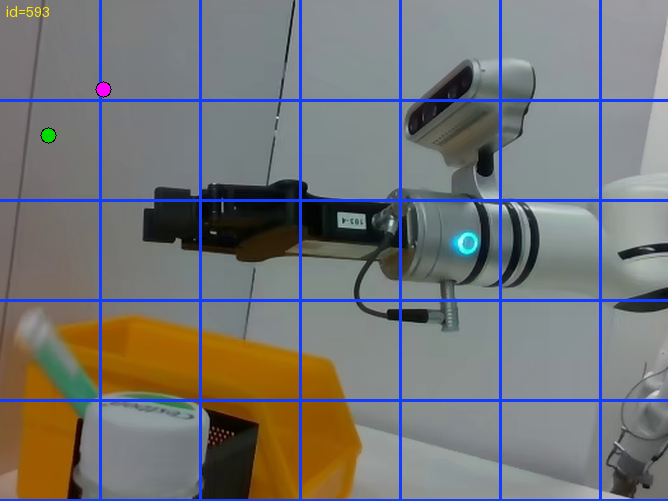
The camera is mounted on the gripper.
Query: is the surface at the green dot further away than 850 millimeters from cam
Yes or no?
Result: no
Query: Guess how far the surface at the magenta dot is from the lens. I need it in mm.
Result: 623
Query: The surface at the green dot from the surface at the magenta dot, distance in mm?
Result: 74
